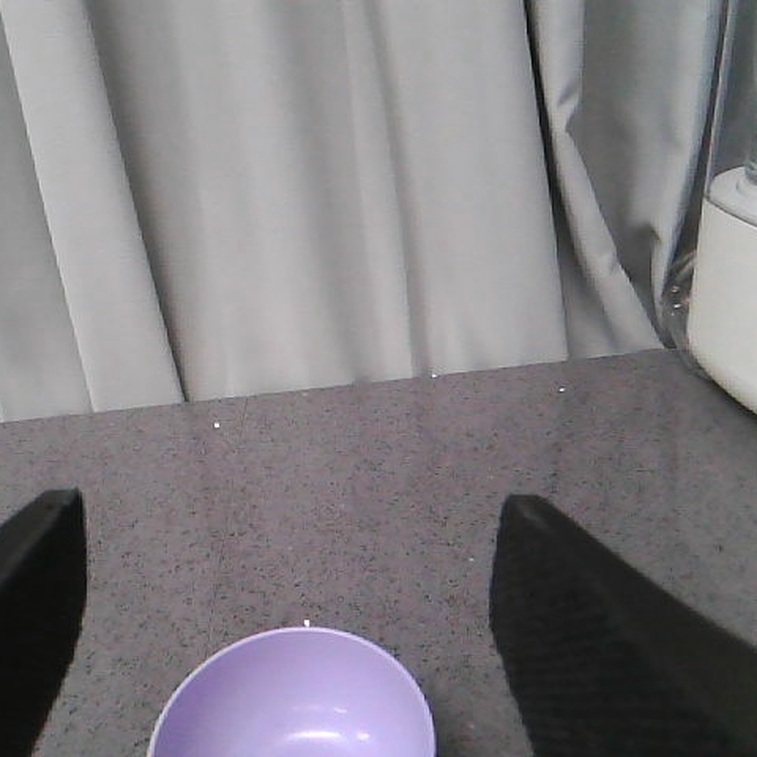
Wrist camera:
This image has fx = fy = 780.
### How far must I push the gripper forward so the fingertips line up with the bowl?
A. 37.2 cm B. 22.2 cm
B. 22.2 cm

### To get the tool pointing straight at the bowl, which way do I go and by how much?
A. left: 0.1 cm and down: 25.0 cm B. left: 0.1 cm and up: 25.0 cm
A. left: 0.1 cm and down: 25.0 cm

